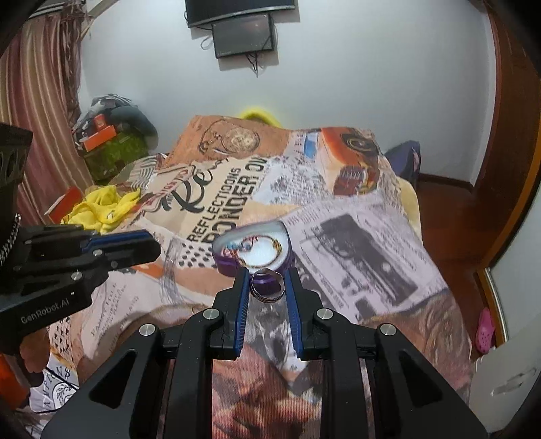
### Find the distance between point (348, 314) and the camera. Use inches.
7.2 inches.

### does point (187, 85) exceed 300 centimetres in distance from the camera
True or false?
false

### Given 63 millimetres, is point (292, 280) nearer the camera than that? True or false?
false

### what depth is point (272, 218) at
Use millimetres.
Estimated at 340 millimetres.

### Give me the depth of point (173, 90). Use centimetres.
Point (173, 90) sits about 127.8 centimetres away.

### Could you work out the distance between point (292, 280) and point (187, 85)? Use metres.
About 1.672 metres.

